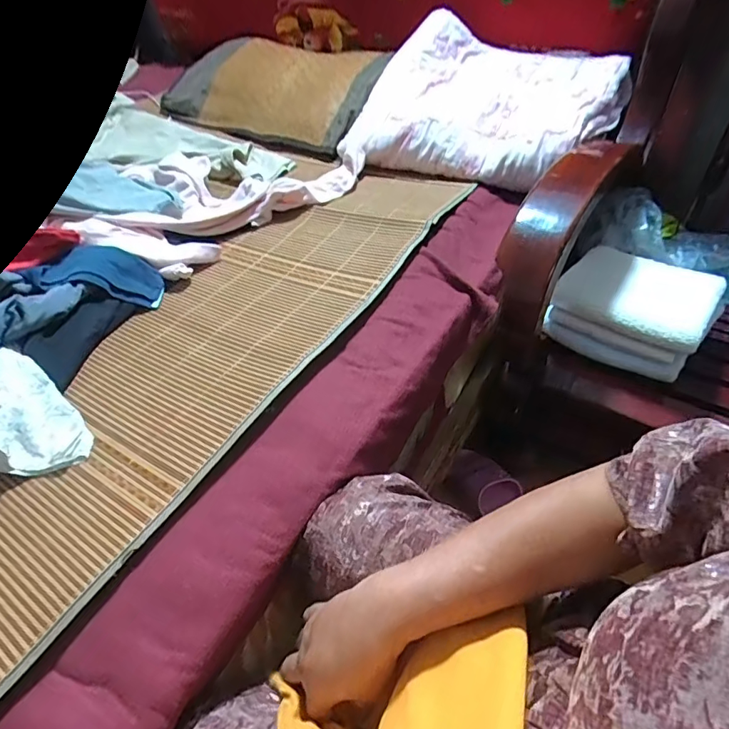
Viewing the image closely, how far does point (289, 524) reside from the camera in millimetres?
454

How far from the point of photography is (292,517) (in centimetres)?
45.8

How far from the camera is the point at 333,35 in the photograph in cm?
119.9

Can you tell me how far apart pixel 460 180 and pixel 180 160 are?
1.684 feet

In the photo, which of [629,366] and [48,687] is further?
[629,366]

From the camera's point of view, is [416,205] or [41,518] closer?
[41,518]

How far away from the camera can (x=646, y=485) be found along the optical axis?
0.319 metres

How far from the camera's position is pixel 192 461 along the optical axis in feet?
1.564

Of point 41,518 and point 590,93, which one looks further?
point 590,93

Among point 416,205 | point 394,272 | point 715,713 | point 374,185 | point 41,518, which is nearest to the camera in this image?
point 715,713

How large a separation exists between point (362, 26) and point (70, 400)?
115.4cm

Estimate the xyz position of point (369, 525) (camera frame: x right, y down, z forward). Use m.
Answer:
(0.004, 0.148, 0.445)

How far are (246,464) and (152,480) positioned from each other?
0.090 meters

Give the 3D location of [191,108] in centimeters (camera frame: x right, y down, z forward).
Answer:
(-43.2, -64.0, 120.6)

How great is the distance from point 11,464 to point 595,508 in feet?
1.760

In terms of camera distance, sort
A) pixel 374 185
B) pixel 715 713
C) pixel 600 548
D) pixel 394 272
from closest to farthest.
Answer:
pixel 715 713 → pixel 600 548 → pixel 394 272 → pixel 374 185

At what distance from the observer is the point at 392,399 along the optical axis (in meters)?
0.553

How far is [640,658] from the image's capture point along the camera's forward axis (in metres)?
0.218

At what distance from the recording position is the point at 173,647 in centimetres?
37.8

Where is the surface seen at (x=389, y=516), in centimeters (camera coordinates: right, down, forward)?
(2.3, 14.3, 45.3)

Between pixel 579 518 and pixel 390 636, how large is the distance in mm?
166

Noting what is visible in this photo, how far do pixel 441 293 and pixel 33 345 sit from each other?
0.524 meters

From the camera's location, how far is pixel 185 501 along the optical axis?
448 mm
